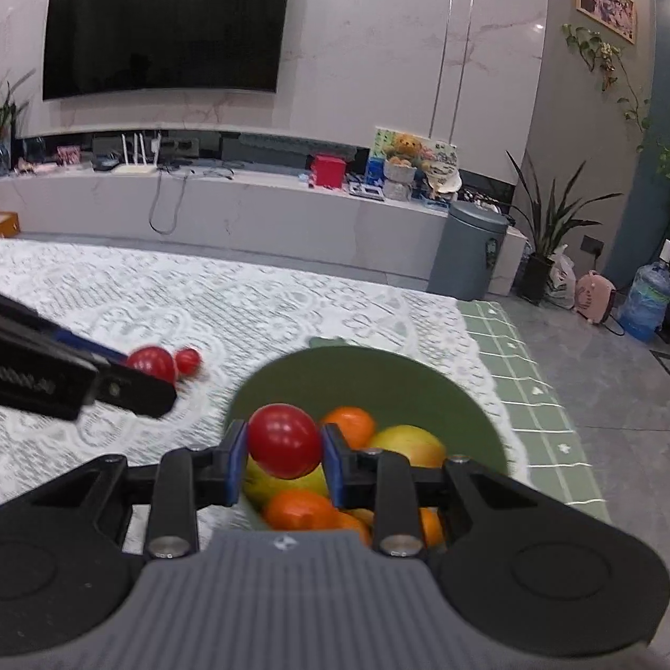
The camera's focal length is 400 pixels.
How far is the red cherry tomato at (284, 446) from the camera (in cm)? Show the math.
Actual size ≈ 2.7 cm
Edges: (284, 404), (284, 479)
Size in pixels = 479 - 404 = 75 px
Distance from the camera = focal length * actual size / size in pixels = 400 * 2.7 / 75 = 14.4 cm
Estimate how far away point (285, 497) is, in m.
0.215
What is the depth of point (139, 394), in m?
0.159
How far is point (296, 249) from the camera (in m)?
1.690
